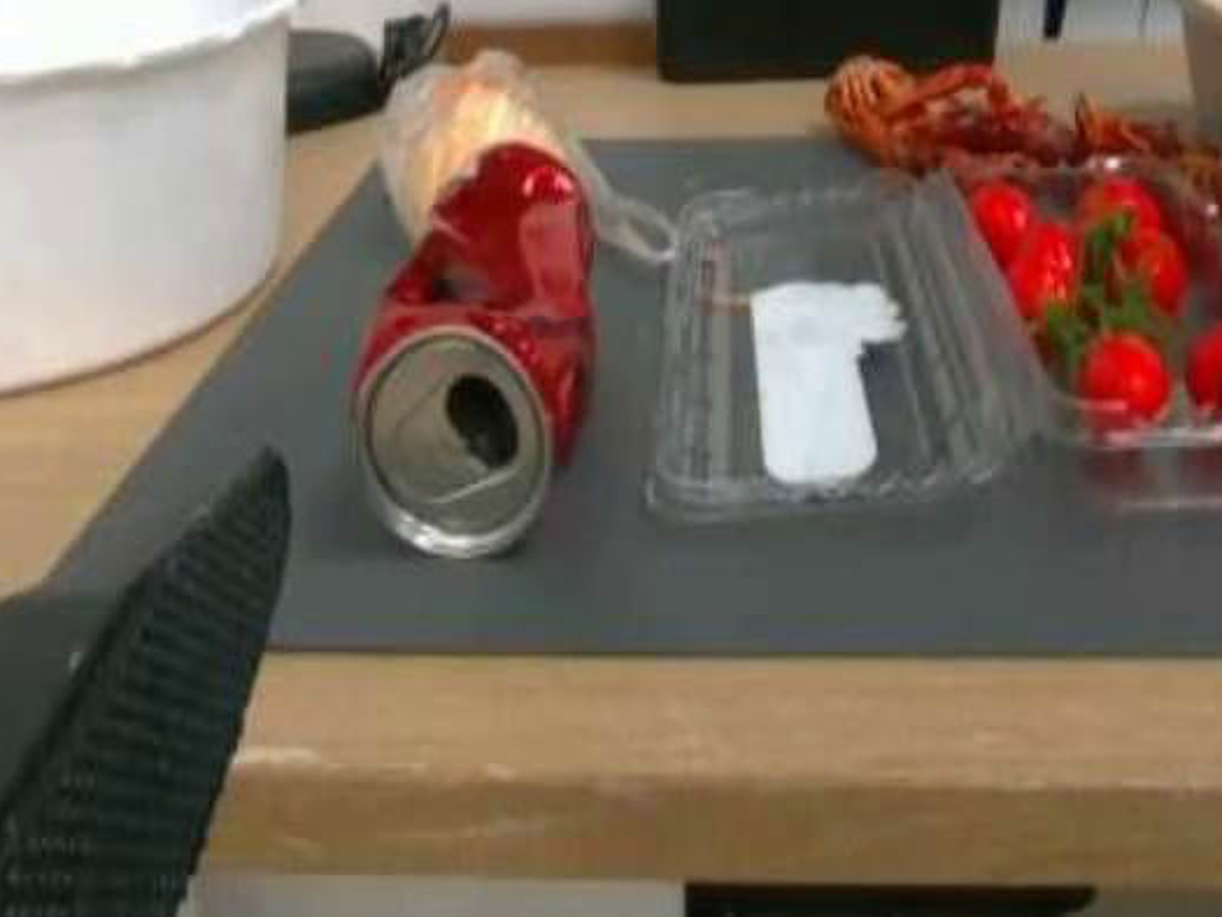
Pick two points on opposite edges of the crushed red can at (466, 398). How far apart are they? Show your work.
Real size ≈ 12.8 cm
Edges: (412, 544), (557, 158)
Apparent size = √((557 − 412)² + (544 − 158)²) = 412 px
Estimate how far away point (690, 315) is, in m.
0.43
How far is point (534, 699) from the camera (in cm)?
26.8
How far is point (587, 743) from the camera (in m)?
0.26
